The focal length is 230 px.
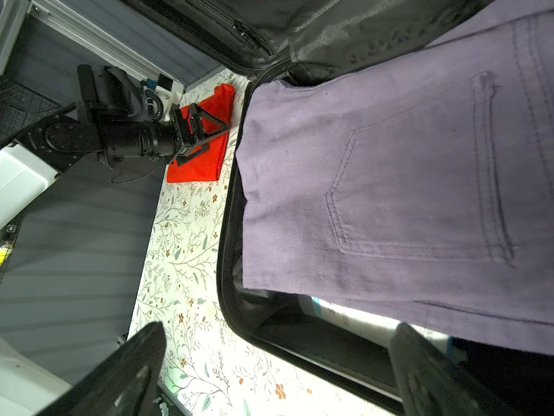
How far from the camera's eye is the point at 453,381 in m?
0.066

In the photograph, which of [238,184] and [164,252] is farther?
[164,252]

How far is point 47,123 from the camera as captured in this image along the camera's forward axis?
0.304 metres

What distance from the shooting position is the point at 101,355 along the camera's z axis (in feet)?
2.149

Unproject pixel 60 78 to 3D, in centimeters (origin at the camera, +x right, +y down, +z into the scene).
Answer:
(-53.1, -29.8, 57.1)

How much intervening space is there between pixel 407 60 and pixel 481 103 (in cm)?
7.7

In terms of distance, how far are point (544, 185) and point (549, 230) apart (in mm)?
26

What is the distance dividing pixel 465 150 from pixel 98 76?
0.459 m

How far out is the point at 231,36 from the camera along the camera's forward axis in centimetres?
29.4

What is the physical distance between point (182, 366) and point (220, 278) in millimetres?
303

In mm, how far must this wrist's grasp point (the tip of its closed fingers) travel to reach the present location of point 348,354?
147

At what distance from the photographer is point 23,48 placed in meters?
0.522

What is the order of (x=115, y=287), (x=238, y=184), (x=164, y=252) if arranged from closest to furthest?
1. (x=238, y=184)
2. (x=164, y=252)
3. (x=115, y=287)

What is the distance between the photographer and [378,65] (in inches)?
8.98

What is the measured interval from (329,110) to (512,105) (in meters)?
0.149

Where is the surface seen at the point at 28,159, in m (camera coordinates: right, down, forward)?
(-0.306, -0.056, 0.288)

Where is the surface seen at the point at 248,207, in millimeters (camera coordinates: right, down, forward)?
(-38, 0, 307)

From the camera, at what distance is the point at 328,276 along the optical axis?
20.8 centimetres

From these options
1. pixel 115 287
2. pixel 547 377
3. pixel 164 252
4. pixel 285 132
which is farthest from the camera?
pixel 115 287

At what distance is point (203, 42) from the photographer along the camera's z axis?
28.5cm

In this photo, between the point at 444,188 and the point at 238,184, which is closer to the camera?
the point at 444,188

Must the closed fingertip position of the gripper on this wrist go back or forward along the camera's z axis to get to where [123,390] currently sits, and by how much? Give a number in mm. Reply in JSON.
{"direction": "back", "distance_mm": 25}

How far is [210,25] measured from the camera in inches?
10.92

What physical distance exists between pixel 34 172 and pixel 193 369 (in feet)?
1.269

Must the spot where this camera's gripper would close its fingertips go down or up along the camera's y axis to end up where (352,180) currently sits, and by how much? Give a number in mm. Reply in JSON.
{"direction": "up", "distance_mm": 75}

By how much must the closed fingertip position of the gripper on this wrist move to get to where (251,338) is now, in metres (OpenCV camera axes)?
(-0.026, 0.075, 0.144)

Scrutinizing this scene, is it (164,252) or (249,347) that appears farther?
(164,252)
